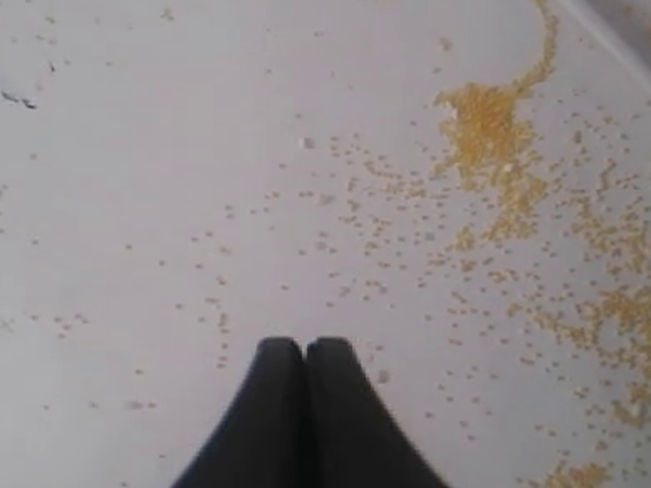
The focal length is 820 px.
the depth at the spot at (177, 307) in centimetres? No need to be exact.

28 cm

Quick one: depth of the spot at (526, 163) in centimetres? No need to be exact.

29 cm

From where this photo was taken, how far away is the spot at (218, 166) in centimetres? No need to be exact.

29 cm

